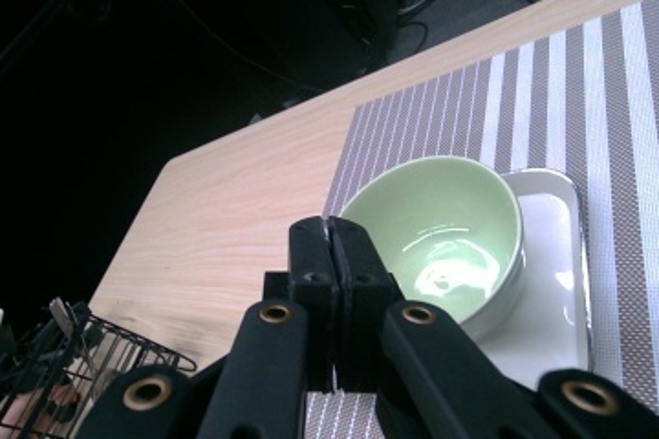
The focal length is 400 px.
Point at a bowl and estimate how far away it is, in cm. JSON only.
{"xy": [436, 211], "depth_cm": 27.1}
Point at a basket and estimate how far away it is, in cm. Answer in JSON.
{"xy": [54, 370], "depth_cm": 42.6}
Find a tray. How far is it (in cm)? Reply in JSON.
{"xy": [539, 342], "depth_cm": 21.7}
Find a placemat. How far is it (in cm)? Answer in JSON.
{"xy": [559, 105], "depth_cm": 29.0}
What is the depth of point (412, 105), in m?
0.402
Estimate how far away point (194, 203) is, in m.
0.629
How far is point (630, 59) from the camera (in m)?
0.273
